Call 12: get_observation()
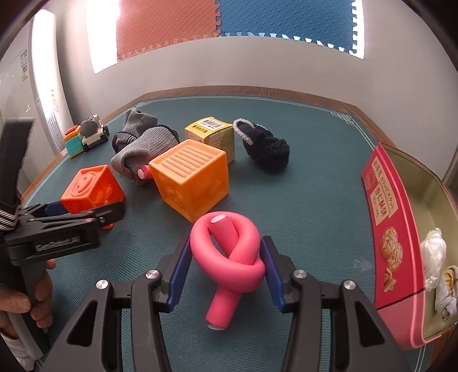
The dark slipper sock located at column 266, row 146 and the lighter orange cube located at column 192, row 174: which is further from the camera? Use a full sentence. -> Comparing how far the dark slipper sock located at column 266, row 146 and the lighter orange cube located at column 192, row 174 are from the camera, the farther is the dark slipper sock.
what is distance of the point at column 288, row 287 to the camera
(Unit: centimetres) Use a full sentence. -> The distance between the lens and the point at column 288, row 287 is 7cm.
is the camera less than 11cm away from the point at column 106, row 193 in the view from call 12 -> No
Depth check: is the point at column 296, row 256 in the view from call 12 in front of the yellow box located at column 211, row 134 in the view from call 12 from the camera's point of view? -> Yes
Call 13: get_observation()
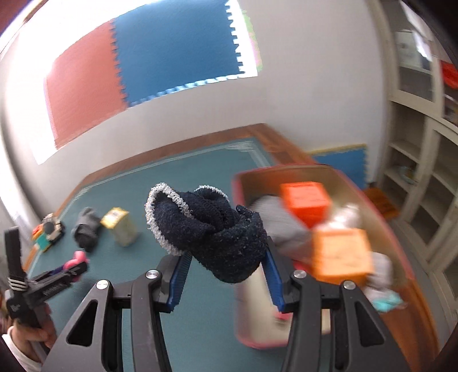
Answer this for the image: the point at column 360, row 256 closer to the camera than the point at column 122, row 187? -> Yes
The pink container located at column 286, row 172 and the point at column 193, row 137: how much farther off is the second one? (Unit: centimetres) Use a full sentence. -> Relative to the pink container located at column 286, row 172, the point at column 193, row 137 is further back by 46cm.
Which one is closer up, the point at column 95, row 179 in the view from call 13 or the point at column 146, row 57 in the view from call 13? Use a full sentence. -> Between the point at column 146, row 57 in the view from call 13 and the point at column 95, row 179 in the view from call 13, the nearer to the camera turns out to be the point at column 146, row 57 in the view from call 13.
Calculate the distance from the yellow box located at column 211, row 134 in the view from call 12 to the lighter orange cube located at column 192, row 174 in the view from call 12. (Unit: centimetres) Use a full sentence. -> The distance from the yellow box located at column 211, row 134 in the view from call 12 to the lighter orange cube located at column 192, row 174 in the view from call 12 is 7cm.
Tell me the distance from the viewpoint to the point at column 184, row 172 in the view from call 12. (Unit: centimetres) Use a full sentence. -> The point at column 184, row 172 in the view from call 12 lies at roughly 14cm from the camera.
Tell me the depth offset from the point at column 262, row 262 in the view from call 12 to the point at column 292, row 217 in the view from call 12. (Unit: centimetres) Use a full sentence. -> Relative to the camera, the point at column 292, row 217 in the view from call 12 is deeper than the point at column 262, row 262 in the view from call 12 by 7cm.
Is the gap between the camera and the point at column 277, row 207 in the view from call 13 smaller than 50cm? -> Yes
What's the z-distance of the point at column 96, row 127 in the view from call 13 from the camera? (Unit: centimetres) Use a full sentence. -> The camera sees the point at column 96, row 127 in the view from call 13 at a depth of 65cm.
